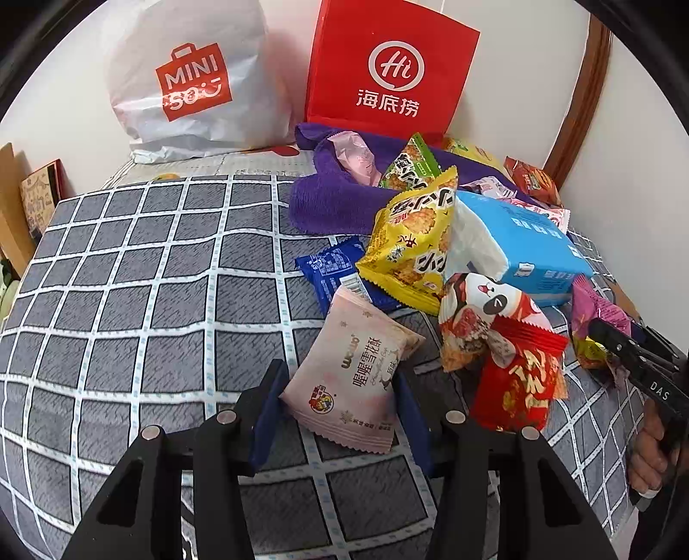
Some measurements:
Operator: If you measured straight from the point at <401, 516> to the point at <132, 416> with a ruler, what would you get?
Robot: About 13.2 centimeters
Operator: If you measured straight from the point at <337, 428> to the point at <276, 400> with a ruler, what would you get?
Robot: About 2.8 centimeters
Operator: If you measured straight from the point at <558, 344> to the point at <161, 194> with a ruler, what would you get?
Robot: About 31.2 centimeters
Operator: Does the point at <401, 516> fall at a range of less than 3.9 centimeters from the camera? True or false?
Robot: False
